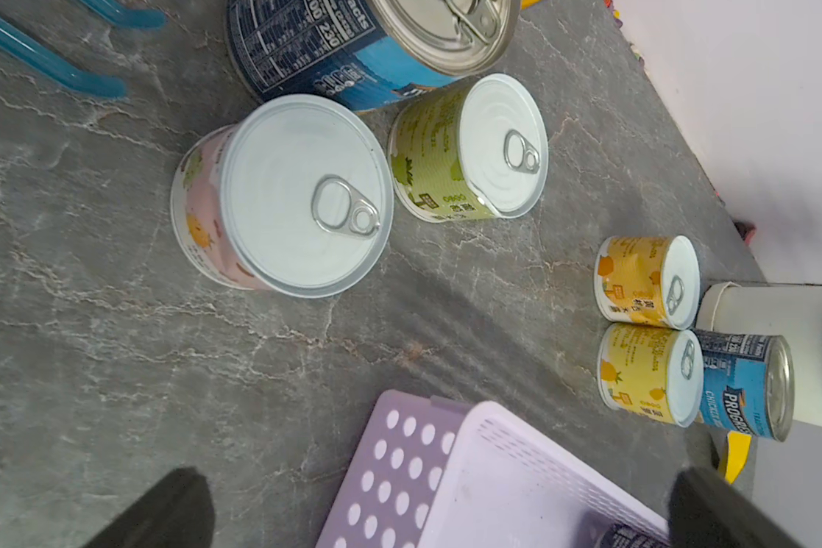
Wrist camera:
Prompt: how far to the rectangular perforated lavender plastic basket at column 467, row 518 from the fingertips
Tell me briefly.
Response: 10.6 inches in a straight line.

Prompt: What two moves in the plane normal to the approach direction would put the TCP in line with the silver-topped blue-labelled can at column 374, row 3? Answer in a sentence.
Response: The move is 0.7 inches to the left and 2.8 inches up.

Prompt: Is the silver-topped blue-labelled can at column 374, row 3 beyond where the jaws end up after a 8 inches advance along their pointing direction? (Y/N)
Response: N

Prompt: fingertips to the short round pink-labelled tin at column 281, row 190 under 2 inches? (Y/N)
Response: N

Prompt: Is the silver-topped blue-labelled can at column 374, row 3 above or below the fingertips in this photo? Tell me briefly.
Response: The silver-topped blue-labelled can at column 374, row 3 appears above the fingertips in the photo.

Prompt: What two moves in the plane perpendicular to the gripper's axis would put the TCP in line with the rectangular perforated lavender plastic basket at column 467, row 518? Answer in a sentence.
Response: To line the gripper up with the rectangular perforated lavender plastic basket at column 467, row 518 in its own frame, it should move 0.9 inches to the right and 8.9 inches down.

